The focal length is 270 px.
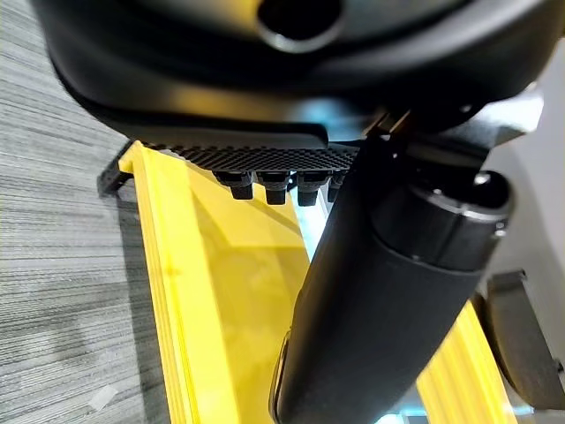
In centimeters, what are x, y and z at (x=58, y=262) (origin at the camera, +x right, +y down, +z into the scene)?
(-44.1, 7.7, 50.5)

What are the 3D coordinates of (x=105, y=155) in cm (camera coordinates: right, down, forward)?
(-44.9, -16.0, 64.5)

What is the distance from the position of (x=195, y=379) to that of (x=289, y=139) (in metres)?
0.465

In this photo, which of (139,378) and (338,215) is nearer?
(338,215)

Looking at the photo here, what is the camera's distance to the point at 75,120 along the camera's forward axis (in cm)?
62.3

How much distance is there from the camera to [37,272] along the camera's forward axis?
477 mm

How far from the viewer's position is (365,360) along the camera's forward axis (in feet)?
0.308

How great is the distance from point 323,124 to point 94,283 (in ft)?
2.114

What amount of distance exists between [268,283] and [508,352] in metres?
0.440

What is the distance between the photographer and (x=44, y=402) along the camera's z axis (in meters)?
0.429

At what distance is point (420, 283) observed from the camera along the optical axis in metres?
0.078

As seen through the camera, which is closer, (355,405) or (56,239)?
(355,405)

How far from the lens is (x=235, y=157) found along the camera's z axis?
0.089 m

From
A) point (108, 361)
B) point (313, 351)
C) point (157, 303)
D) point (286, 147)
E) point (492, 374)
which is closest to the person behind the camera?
point (286, 147)

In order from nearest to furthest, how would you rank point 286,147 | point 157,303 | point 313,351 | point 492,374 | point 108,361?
1. point 286,147
2. point 313,351
3. point 492,374
4. point 157,303
5. point 108,361

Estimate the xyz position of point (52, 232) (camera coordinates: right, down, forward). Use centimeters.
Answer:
(-46.1, 2.1, 51.4)

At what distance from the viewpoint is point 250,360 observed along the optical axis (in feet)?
1.649

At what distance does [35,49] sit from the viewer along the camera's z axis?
0.604 meters

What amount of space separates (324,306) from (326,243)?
22mm

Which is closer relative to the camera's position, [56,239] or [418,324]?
[418,324]

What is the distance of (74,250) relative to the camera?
533 millimetres

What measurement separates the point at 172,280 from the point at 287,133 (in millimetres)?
456

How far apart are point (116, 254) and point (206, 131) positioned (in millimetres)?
642
